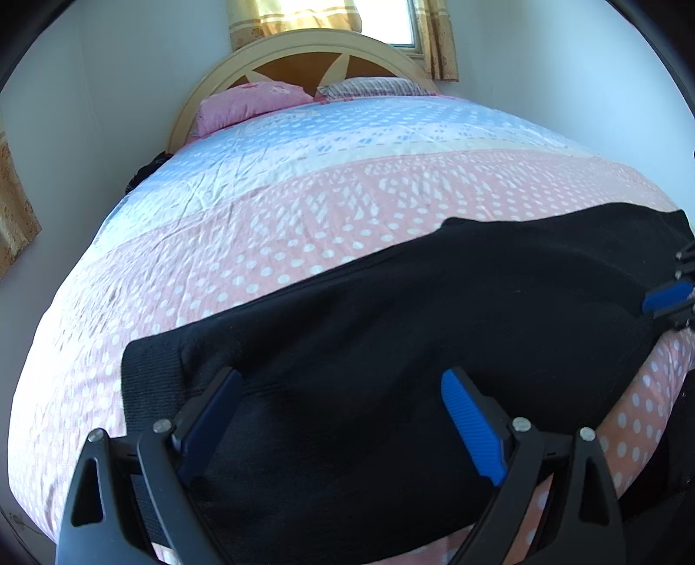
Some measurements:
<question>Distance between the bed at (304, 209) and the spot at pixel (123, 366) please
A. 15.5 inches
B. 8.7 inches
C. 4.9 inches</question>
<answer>B</answer>
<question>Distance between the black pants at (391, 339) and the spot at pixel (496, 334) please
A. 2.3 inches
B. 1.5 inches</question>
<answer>A</answer>
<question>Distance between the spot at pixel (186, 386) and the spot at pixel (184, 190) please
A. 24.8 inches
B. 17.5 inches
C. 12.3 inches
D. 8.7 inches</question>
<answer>B</answer>
